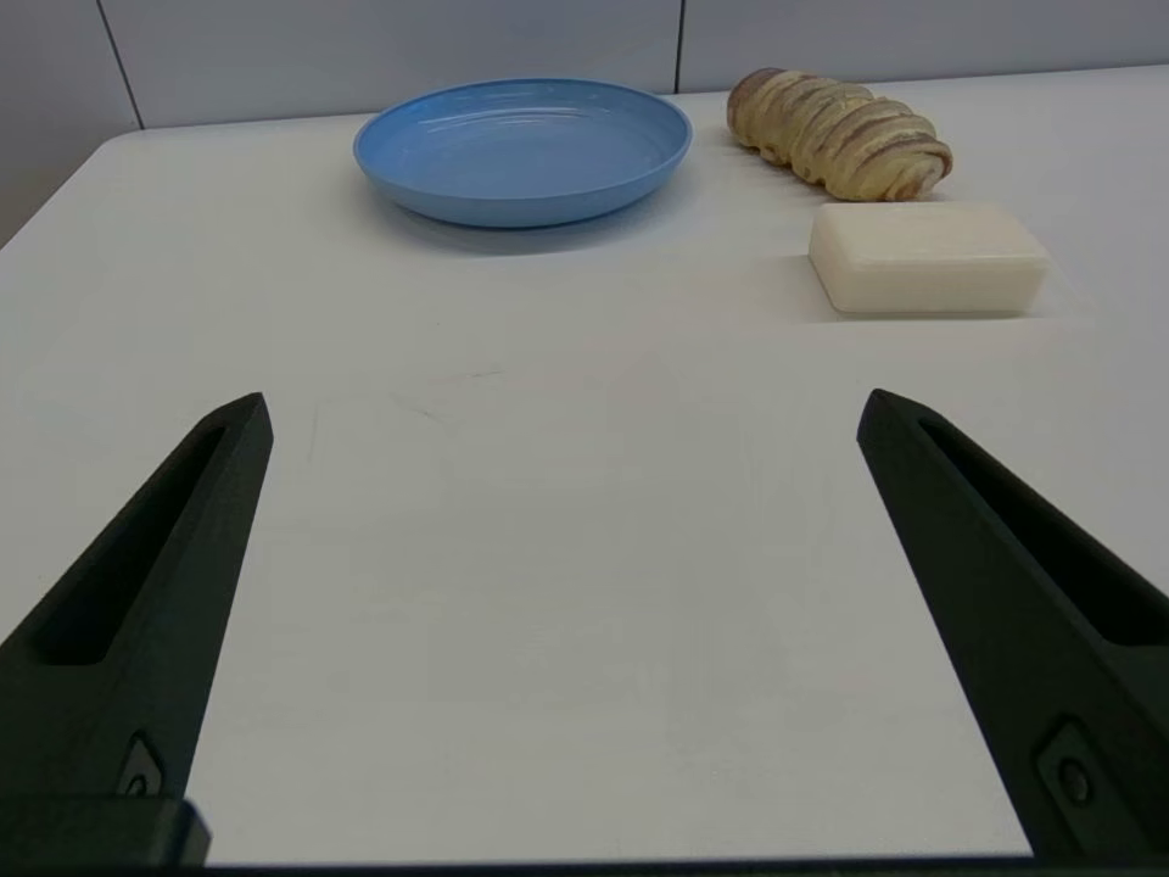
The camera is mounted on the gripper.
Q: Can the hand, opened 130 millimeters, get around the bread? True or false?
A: true
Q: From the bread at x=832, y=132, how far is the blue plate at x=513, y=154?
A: ~193 millimeters
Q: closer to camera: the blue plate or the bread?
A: the bread
